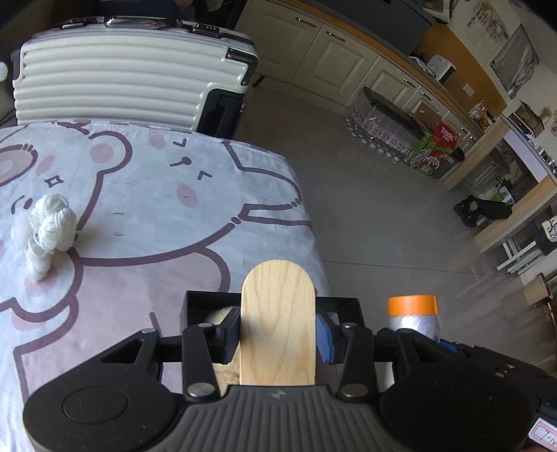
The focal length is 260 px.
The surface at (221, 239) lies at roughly 34.6cm from the camera.
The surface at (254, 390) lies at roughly 6.0cm from the camera.
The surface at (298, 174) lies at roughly 81.7cm from the camera.
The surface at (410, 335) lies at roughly 9.0cm from the camera.
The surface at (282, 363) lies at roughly 13.0cm from the camera.
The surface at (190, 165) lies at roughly 39.6cm from the camera.
